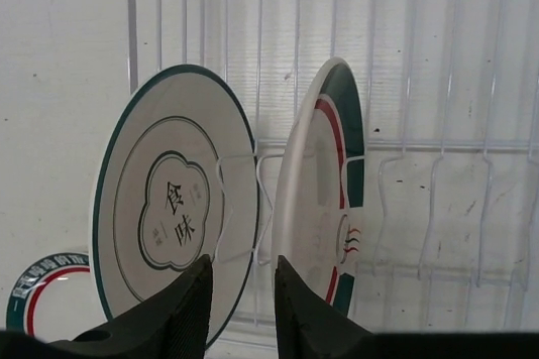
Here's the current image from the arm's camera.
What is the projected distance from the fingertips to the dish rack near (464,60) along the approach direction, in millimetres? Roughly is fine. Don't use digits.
Two hundred seventeen millimetres
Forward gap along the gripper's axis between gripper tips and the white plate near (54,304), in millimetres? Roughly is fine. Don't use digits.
One hundred twenty-two millimetres
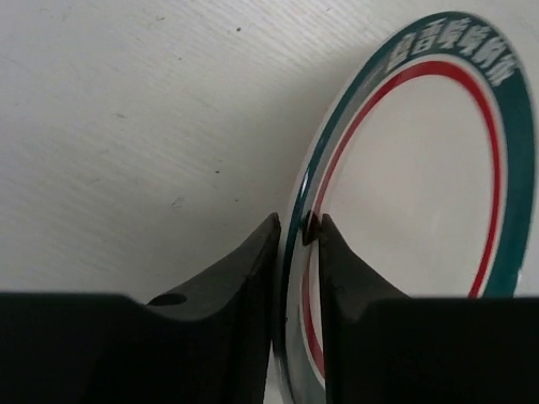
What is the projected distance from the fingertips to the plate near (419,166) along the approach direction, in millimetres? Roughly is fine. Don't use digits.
Sixty-seven millimetres
